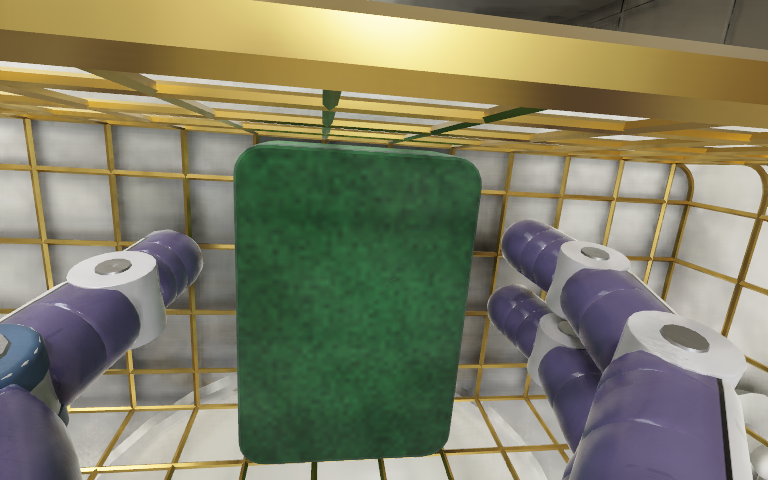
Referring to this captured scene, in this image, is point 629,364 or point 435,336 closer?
point 629,364

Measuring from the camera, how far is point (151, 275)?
9.9 cm

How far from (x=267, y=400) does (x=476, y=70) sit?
0.376 ft

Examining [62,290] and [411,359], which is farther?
[411,359]

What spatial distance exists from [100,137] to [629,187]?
0.184 m

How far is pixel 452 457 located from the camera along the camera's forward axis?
27.9 cm

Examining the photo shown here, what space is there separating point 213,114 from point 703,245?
189 millimetres

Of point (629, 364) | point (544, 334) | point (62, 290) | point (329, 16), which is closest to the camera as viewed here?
point (329, 16)

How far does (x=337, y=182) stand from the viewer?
10.4 centimetres

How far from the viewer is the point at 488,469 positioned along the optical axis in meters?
0.242

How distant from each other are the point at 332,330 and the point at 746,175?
0.566 feet

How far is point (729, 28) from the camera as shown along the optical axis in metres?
0.254

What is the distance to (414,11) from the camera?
0.026 m

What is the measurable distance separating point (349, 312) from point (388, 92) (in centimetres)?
9.2

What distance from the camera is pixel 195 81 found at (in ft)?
0.413

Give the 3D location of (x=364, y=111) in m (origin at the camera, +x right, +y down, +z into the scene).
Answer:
(-0.003, -0.017, 0.054)

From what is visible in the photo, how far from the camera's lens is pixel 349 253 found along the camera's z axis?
110 mm

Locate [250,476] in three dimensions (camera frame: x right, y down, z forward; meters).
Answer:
(-0.097, 0.172, 0.298)

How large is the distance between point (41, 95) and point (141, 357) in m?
0.113

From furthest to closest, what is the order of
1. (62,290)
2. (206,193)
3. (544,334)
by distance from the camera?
(206,193), (544,334), (62,290)

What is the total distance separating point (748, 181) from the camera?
0.536 ft

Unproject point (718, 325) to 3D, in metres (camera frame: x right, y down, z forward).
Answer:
(0.148, 0.038, 0.181)

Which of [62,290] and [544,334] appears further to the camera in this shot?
[544,334]
